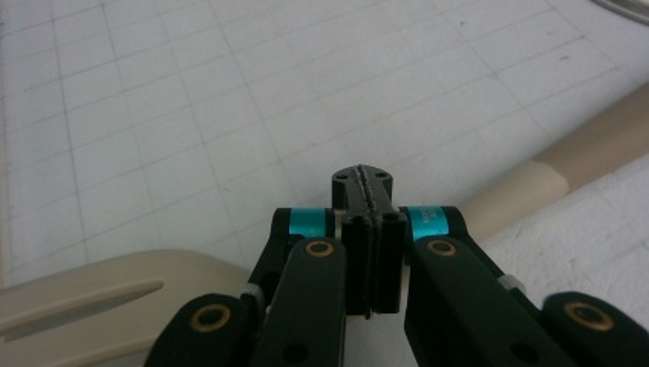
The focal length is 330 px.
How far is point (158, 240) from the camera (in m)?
0.110
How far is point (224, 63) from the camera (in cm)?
14.3
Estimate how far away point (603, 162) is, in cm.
11.3
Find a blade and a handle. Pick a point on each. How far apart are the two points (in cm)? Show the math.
Blade: pixel (92, 297), depth ≈ 8.9 cm
Handle: pixel (603, 136), depth ≈ 11.4 cm
Difference in the image plane ≈ 16.6 cm
Depth difference = 11.4 − 8.9 = 2.5 cm
Distance = √(difference in the image plane² + depth difference²) = √(16.6² + 2.5²) = 16.8 cm
